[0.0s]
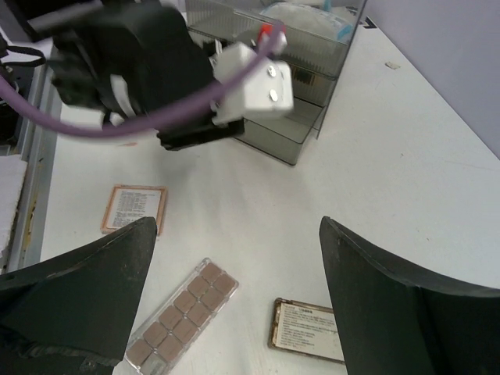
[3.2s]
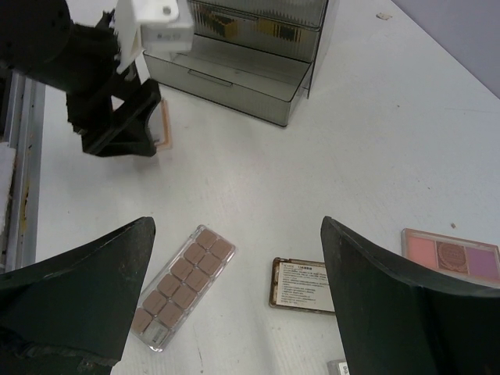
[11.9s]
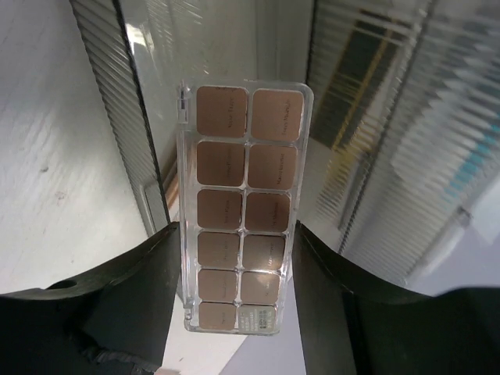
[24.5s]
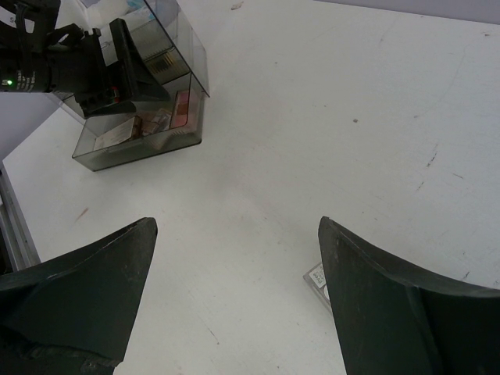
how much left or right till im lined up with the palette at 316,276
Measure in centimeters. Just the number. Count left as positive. -7.8
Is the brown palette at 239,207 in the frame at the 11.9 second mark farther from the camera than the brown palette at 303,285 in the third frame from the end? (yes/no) no
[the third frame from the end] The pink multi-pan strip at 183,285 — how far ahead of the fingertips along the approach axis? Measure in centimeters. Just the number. 4.4
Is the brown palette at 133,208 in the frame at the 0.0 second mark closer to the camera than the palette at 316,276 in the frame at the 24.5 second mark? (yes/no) no
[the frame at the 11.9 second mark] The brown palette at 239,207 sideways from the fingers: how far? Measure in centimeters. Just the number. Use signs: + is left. -0.2
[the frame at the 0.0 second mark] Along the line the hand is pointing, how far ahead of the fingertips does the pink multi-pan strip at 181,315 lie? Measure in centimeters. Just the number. 2.1
